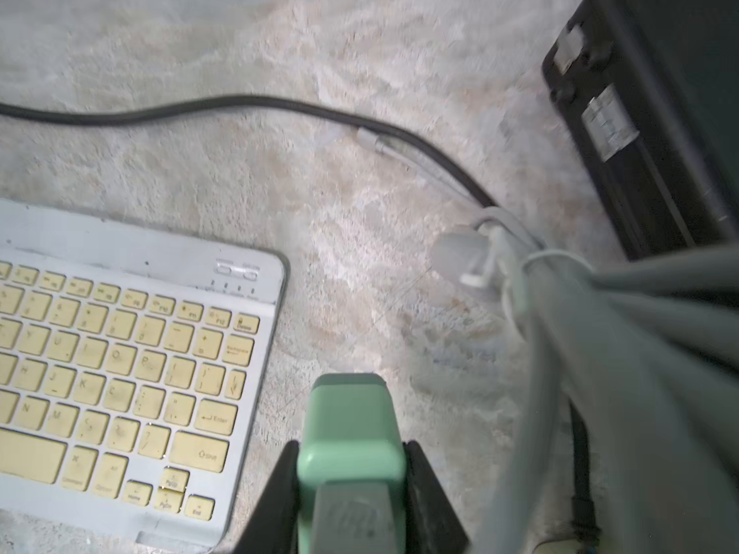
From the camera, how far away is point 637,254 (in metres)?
0.210

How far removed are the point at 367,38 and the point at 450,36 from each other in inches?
2.53

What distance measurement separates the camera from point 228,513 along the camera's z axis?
173mm

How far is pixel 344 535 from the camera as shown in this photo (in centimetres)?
6.5

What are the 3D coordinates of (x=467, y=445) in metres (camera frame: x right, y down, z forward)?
(0.054, 0.088, 0.195)

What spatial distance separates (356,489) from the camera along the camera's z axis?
7.5cm

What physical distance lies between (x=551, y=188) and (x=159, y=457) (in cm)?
28.5

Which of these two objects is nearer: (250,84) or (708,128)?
(708,128)

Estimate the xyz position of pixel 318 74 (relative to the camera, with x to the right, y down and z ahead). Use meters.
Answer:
(-0.038, -0.138, 0.240)

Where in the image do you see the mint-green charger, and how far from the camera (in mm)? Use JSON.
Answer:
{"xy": [347, 426], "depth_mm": 84}

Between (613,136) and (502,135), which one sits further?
(502,135)

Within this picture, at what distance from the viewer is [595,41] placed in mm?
200

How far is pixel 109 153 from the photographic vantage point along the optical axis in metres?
0.210

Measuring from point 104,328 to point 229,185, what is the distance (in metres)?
0.110

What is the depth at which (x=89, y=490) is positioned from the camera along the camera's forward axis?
6.56 inches

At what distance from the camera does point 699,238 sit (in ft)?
0.579

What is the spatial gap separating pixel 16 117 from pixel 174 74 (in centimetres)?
10.7

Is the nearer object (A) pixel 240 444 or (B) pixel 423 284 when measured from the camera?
(A) pixel 240 444
